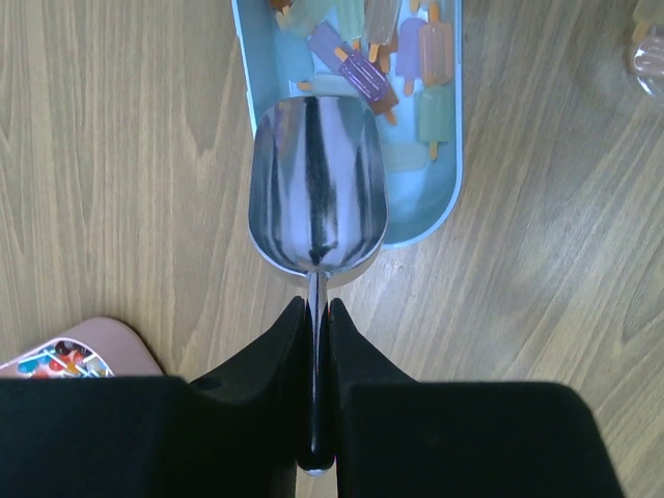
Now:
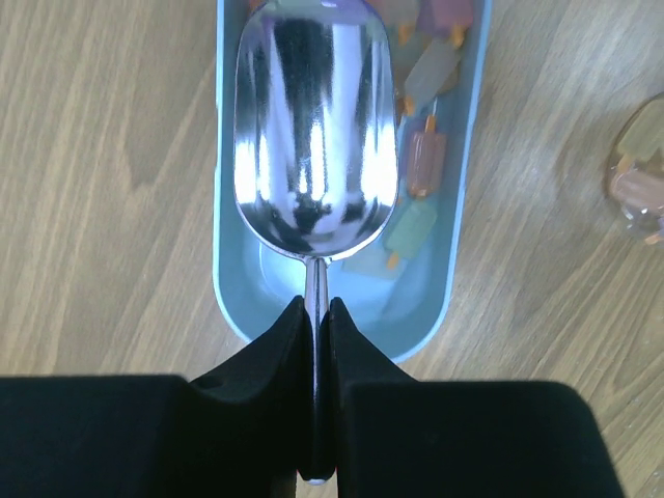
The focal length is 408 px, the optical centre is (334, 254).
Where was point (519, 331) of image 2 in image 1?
[551, 226]
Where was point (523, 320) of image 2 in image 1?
[554, 214]
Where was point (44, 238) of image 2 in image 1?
[147, 205]
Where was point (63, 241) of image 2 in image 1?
[161, 205]
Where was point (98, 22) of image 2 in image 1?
[148, 24]
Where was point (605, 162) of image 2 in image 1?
[623, 35]
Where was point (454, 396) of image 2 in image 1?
on the gripper
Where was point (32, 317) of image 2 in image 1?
[153, 268]
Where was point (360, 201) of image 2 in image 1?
moved
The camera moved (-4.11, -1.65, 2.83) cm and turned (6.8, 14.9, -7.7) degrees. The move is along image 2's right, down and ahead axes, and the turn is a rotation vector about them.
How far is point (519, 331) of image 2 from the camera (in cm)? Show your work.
Same point in image 1: (551, 226)
Lens distortion: small
Corrected for the turn = (551, 226) rotated by (-6.8, -14.9, 7.7) degrees = (428, 295)
Parallax in x = 428 - 519 = -91 px
Pixels from centre = 428 - 334 = 94 px
Depth = (focal length * move right - pixels from centre * move ahead) / parallax = (408 * (-4.11) - 94 * 2.83) / (-91) = (-1676.88 - 266.02) / (-91) = -1942.9 / (-91) = 21.4 cm
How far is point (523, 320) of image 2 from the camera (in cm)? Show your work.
Same point in image 1: (554, 214)
Lens distortion: small
Corrected for the turn = (554, 214) rotated by (-6.8, -14.9, 7.7) degrees = (431, 284)
Parallax in x = 431 - 523 = -92 px
Pixels from centre = 431 - 334 = 97 px
Depth = (focal length * move right - pixels from centre * move ahead) / parallax = (408 * (-4.11) - 97 * 2.83) / (-92) = (-1676.88 - 274.51) / (-92) = -1951.39 / (-92) = 21.2 cm
